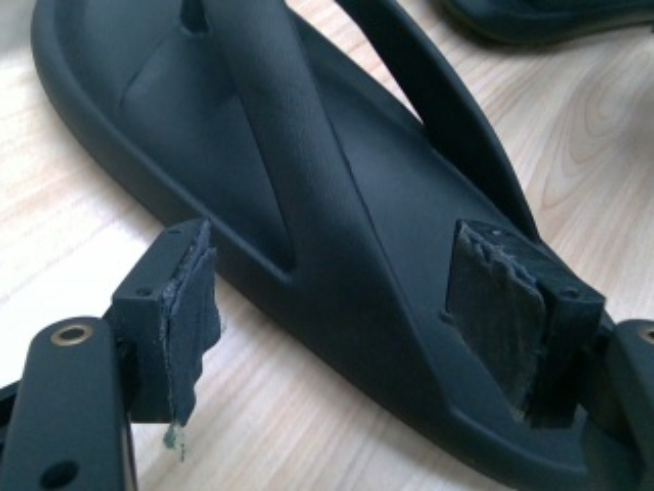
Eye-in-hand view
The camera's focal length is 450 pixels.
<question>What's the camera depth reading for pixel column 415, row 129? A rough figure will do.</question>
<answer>Estimated at 19 cm.</answer>
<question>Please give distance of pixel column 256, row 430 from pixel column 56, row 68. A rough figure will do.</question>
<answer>It comes to 14 cm.</answer>
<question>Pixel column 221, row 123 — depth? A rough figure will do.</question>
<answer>Approximately 17 cm.</answer>
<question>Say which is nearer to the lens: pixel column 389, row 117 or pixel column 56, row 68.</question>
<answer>That would be pixel column 56, row 68.</answer>
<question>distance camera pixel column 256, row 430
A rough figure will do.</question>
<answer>The depth is 14 cm.</answer>
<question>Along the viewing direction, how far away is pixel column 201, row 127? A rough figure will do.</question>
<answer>Pixel column 201, row 127 sits about 16 cm away.</answer>
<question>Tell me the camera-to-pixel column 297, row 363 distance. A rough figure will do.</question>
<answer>Its depth is about 15 cm.</answer>
